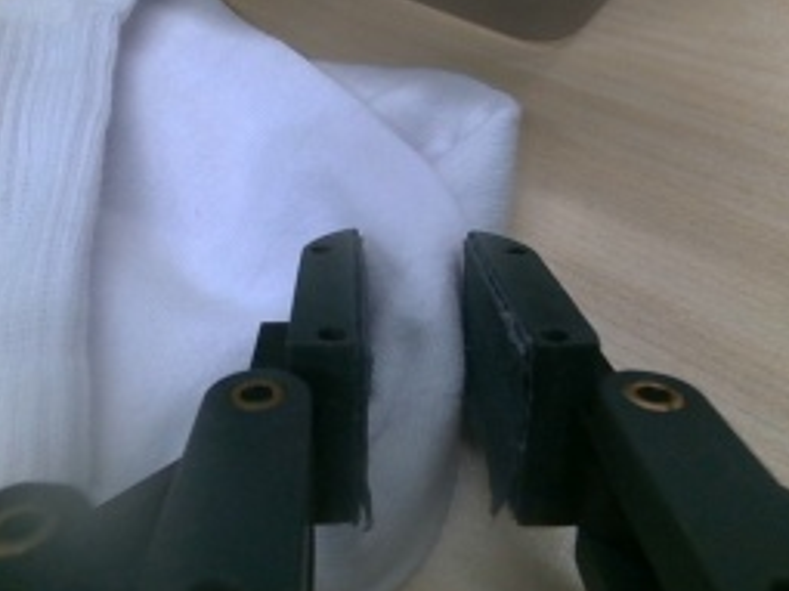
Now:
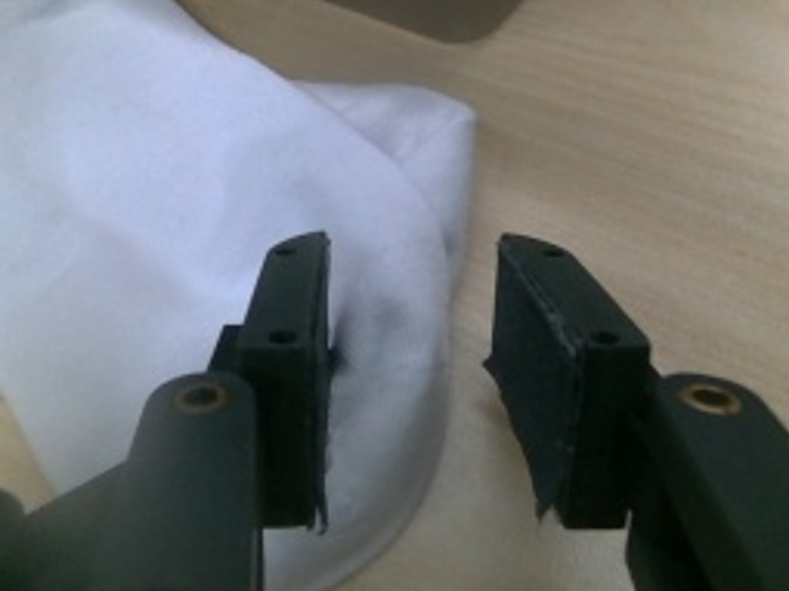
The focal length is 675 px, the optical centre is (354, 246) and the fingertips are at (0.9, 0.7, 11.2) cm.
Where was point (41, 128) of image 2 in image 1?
[55, 111]
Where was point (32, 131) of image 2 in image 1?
[45, 115]
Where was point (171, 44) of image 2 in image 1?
[194, 25]
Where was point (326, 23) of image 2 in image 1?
[387, 16]
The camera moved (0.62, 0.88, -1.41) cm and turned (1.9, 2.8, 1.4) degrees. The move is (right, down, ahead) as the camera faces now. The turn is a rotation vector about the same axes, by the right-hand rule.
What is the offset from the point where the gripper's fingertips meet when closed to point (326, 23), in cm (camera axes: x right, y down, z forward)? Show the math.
Same point in image 1: (387, 16)
Lens distortion: small
Without the rotation = (387, 16) rotated by (-1.9, -2.8, -1.4) degrees = (349, 41)
Shift in x = 349 - 326 = 23 px
Pixels from centre = 349 - 354 = -5 px
Depth = (focal length * move right - pixels from centre * move ahead) / shift = (675 * 0.62 - (-5) * (-1.41)) / 23 = (418.5 - 7.05) / 23 = 411.45 / 23 = 17.9 cm
Right of the camera = (x - centre x) * depth / focal length = (326 - 354) * 17.9 / 675 = -0.7 cm
Down from the camera = (y - centre y) * depth / focal length = (23 - 246) * 17.9 / 675 = -5.9 cm
Offset = (right, down, depth) - fingertips = (-0.7, -5.9, 17.9) - (0.9, 0.7, 11.2) = (-1.6, -6.6, 6.7) cm
Between the fingers? no
